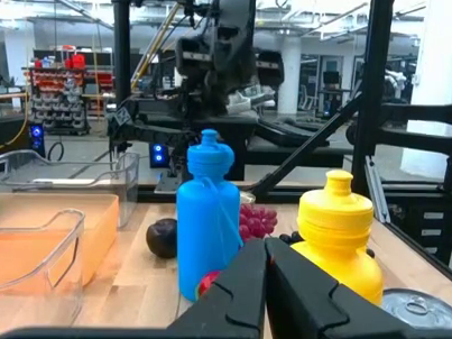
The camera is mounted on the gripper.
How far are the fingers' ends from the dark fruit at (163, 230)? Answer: Around 430 mm to the dark fruit at (163, 230).
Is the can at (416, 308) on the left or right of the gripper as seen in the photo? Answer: My answer: right.
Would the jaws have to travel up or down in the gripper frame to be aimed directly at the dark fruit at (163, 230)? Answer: It's down in the gripper's frame.
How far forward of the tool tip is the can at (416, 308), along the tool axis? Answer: 216 mm along the approach axis.
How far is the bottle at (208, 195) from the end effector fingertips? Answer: My estimate: 277 mm.
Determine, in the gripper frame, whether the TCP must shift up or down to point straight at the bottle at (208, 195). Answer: You'd move down.
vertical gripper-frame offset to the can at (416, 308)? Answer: 193 mm down relative to the gripper axis.
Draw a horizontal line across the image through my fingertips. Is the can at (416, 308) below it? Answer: Yes.
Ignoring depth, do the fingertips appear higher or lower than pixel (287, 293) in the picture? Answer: In the picture, the fingertips appear higher than pixel (287, 293).
